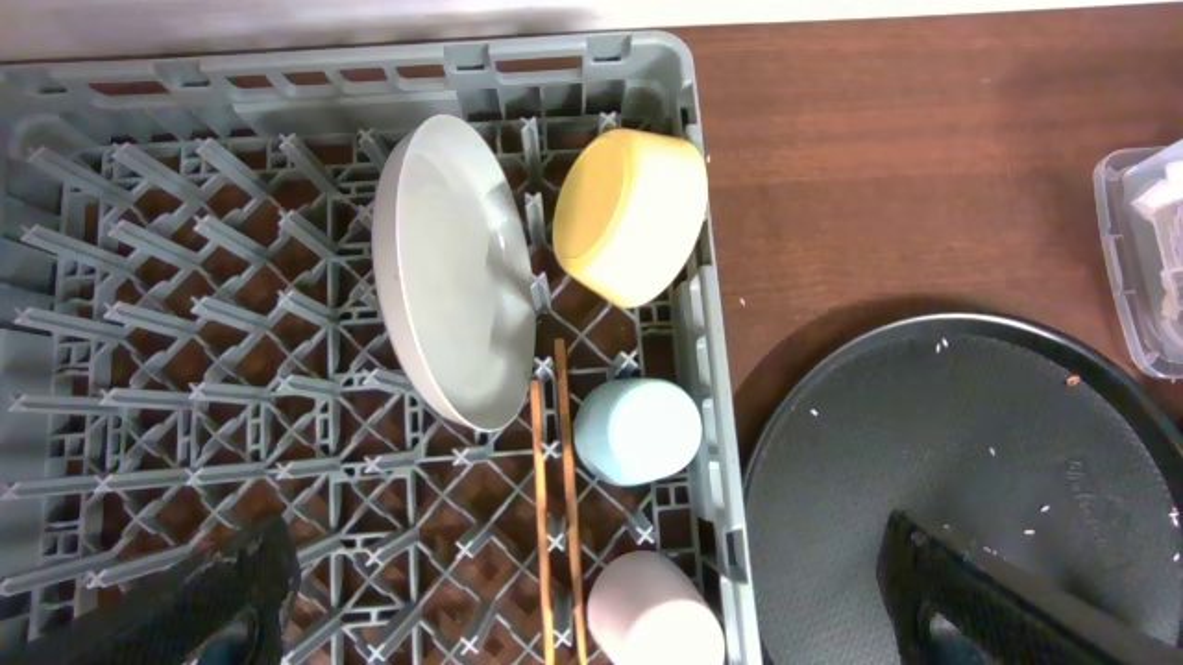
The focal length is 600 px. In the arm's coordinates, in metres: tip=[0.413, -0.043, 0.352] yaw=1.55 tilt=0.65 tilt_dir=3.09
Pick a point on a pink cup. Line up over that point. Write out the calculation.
Pink cup: at (651, 612)
Going straight down, the gripper lands at: (577, 473)
Error right in the picture: about 0.043 m
Error up in the picture: about -0.072 m
Picture right, in the arm's axes = (cos(yaw), sin(yaw)) = (cos(1.55), sin(1.55)) = (0.021, 1.000)
Picture up, in the arm's axes = (-sin(yaw), cos(yaw)) = (-1.000, 0.021)
Move = error right * picture right + error up * picture up = 0.043 * (0.021, 1.000) + (-0.072) * (-1.000, 0.021) = (0.073, 0.041) m
Goal = tip + move = (0.413, -0.043) + (0.073, 0.041) = (0.486, -0.002) m
Distance to move = sqrt(0.073^2 + 0.041^2) = 0.084 m
Lined up to begin with (within 0.02 m)? 0.084 >= 0.02, so no
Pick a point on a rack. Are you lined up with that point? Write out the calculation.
Rack: at (220, 370)
Going straight down, the gripper lands at: (577, 473)
Error right in the picture: about -0.266 m
Error up in the picture: about 0.071 m
Picture right, in the arm's axes = (cos(yaw), sin(yaw)) = (cos(1.55), sin(1.55)) = (0.021, 1.000)
Picture up, in the arm's axes = (-sin(yaw), cos(yaw)) = (-1.000, 0.021)
Move = error right * picture right + error up * picture up = -0.266 * (0.021, 1.000) + 0.071 * (-1.000, 0.021) = (-0.077, -0.265) m
Goal = tip + move = (0.413, -0.043) + (-0.077, -0.265) = (0.336, -0.308) m
Distance to move = sqrt((-0.077)^2 + (-0.265)^2) = 0.276 m
Lined up (within 0.02 m)? 0.276 >= 0.02, so no
